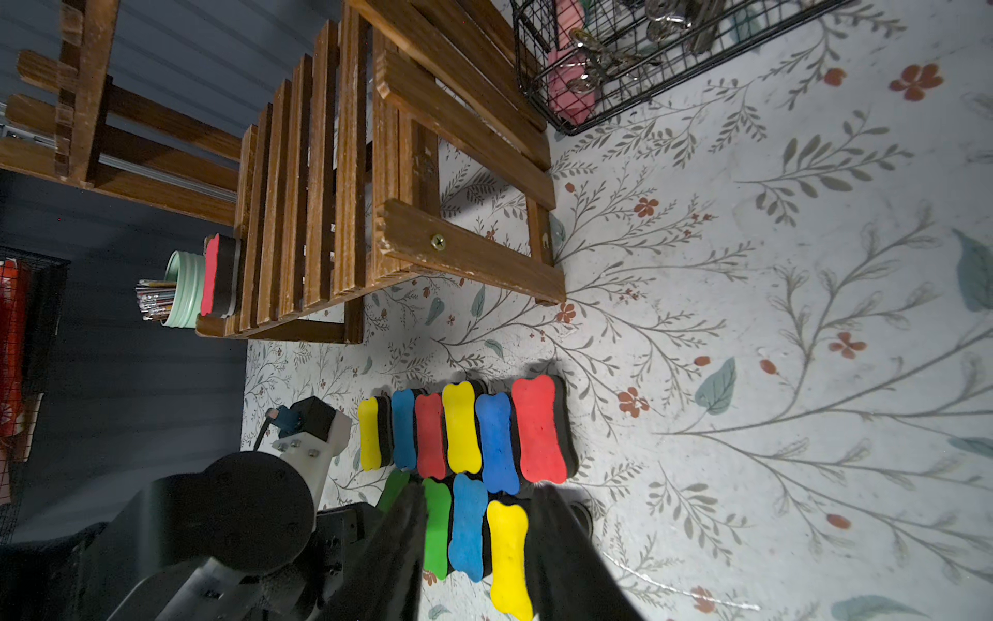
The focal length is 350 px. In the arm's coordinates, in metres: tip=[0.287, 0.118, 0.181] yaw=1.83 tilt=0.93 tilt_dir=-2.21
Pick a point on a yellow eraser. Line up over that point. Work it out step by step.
Yellow eraser: at (460, 393)
Where the gripper would land: (655, 435)
Offset right in the image: about -0.154 m
Offset up in the image: about 0.022 m
Image right, in the arm's axes = (cos(yaw), sin(yaw)) = (cos(1.83), sin(1.83)) = (-0.256, 0.967)
Image up, in the arm's axes = (-sin(yaw), cos(yaw)) = (-0.967, -0.256)
Move = offset right * image right + offset up * image up = -0.154 * (-0.256, 0.967) + 0.022 * (-0.967, -0.256) = (0.018, -0.155) m
Target = tip + move = (0.287, 0.118) + (0.018, -0.155) = (0.305, -0.037) m
Distance to move = sqrt(0.018^2 + (-0.155)^2) = 0.156 m
Lined up already (within 0.02 m)? 0.156 >= 0.02, so no
